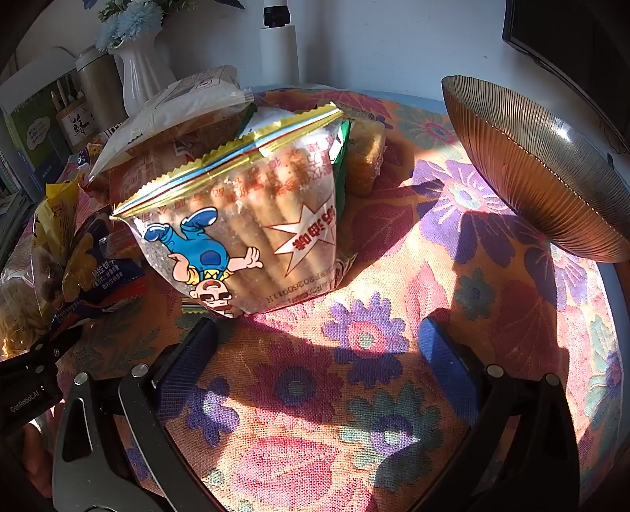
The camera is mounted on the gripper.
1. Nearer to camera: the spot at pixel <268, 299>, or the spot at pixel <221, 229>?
The spot at pixel <221, 229>.
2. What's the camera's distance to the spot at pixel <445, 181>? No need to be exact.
17 centimeters.
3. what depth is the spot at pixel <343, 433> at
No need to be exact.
8 centimeters.
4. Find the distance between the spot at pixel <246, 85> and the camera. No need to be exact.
32 centimeters.
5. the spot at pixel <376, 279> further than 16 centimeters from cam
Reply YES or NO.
NO.
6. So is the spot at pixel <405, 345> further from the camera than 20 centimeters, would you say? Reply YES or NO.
NO.
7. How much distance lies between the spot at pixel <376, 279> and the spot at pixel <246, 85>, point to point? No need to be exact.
38 centimeters.
